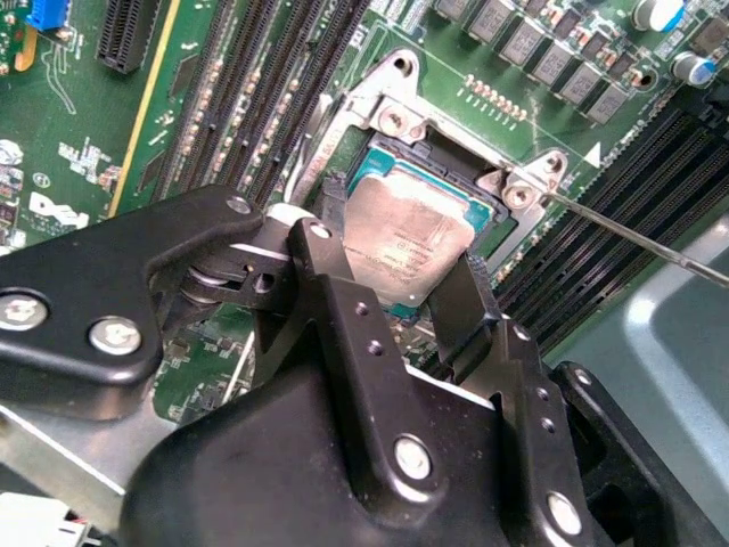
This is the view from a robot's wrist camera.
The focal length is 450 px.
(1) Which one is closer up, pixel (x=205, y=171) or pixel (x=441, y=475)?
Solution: pixel (x=441, y=475)
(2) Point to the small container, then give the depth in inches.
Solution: not found
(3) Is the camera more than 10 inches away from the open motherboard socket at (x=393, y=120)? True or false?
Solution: false
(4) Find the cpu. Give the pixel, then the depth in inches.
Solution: (x=410, y=235), 5.6 inches
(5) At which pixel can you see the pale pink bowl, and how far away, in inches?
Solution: not in frame
